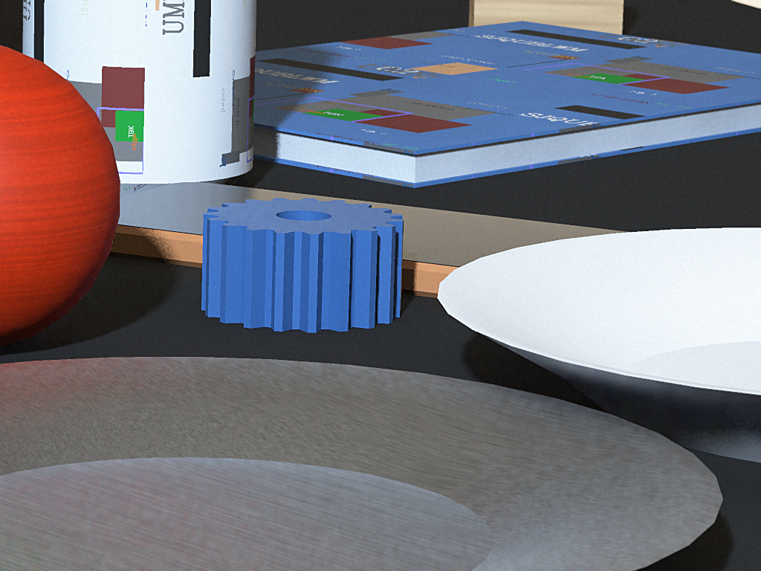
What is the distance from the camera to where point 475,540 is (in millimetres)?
620

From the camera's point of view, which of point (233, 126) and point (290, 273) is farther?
point (233, 126)

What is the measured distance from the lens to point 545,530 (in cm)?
61.3

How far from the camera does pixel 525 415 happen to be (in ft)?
2.209

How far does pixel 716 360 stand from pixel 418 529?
0.158 metres

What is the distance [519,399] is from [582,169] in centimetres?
35.6

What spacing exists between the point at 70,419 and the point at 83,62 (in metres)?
0.285

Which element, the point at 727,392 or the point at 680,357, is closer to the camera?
the point at 727,392

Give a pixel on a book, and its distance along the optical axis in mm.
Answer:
[493,100], 1087 mm

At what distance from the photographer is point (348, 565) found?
1.976 feet

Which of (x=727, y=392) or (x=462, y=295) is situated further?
(x=462, y=295)

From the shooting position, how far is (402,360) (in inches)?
30.60

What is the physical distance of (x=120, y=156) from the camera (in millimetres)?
949

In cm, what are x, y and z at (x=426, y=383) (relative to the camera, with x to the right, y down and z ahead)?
(0.9, 1.9, 69.3)

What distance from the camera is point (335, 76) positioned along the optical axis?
1.127 meters

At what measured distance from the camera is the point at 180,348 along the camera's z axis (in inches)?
30.79

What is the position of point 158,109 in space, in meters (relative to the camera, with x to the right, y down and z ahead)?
(-0.059, -0.047, 0.947)

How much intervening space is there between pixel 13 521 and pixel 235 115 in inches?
13.84
